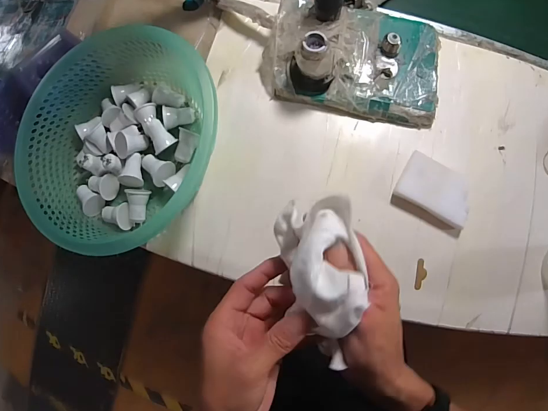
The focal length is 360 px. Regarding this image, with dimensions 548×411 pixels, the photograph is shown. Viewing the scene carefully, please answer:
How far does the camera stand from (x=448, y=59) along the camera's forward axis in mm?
442

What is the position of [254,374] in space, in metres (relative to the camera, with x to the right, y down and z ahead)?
(-0.014, 0.129, 0.250)

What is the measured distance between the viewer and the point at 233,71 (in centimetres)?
46.7

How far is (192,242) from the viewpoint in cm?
43.6

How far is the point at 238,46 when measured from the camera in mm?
474

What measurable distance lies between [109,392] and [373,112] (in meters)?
1.326

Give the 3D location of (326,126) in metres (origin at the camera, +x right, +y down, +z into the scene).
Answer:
(0.068, -0.100, 0.444)

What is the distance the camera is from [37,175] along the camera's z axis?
1.305 ft

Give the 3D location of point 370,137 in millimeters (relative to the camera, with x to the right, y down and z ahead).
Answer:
(123, -84, 436)

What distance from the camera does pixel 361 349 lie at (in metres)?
0.250

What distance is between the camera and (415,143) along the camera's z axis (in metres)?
0.431

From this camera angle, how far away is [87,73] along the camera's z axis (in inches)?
16.89

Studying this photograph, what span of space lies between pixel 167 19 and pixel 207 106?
25.5cm

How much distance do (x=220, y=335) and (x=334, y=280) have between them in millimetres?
103

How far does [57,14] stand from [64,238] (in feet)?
1.619

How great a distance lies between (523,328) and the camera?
383mm

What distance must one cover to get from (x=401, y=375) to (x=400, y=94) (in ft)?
1.082
